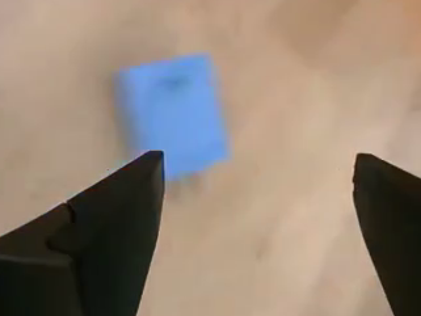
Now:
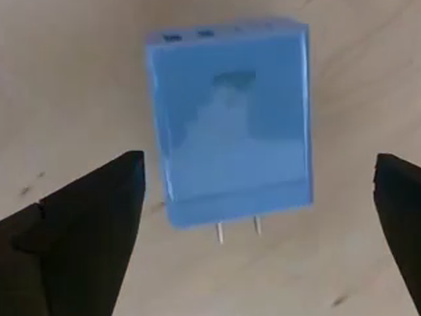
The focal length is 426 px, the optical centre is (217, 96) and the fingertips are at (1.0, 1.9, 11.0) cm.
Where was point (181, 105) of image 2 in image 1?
[150, 104]
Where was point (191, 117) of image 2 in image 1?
[156, 110]
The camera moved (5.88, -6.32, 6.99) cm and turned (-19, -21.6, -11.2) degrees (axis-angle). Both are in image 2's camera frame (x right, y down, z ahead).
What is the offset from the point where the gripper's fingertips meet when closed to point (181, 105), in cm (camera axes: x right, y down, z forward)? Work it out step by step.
Match in image 1: (150, 104)
Lens distortion: small
Without the rotation = (150, 104) rotated by (19, 21.6, 11.2) degrees = (329, -41)
Parallax in x = 329 - 181 = 148 px
Pixels from centre = 329 - 217 = 112 px
Depth = (focal length * move right - pixels from centre * move ahead) / parallax = (426 * 5.88 - 112 * 6.99) / 148 = (2504.88 - 782.88) / 148 = 1722 / 148 = 11.6 cm
Right of the camera = (x - centre x) * depth / focal length = (181 - 217) * 11.6 / 426 = -1.0 cm
Down from the camera = (y - centre y) * depth / focal length = (105 - 96) * 11.6 / 426 = 0.2 cm
Offset = (right, down, depth) - fingertips = (-1.0, 0.2, 11.6) - (1.0, 1.9, 11.0) = (-2.0, -1.7, 0.6) cm
Between the fingers? maybe
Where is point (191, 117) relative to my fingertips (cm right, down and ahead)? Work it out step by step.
Match in image 1: (156, 110)
Lens distortion: small
Without the rotation = (156, 110) rotated by (19, 21.6, 11.2) degrees = (334, -34)
Parallax in y = -34 - 117 = -151 px
Pixels from centre = -34 - 96 = -130 px
Depth = (focal length * move down - pixels from centre * move ahead) / parallax = (426 * (-6.32) - (-130) * 6.99) / (-151) = (-2692.32 - (-908.7)) / (-151) = -1783.62 / (-151) = 11.8 cm
Right of the camera = (x - centre x) * depth / focal length = (191 - 217) * 11.8 / 426 = -0.7 cm
Down from the camera = (y - centre y) * depth / focal length = (117 - 96) * 11.8 / 426 = 0.6 cm
Offset = (right, down, depth) - fingertips = (-0.7, 0.6, 11.8) - (1.0, 1.9, 11.0) = (-1.7, -1.3, 0.8) cm
Between the fingers? maybe
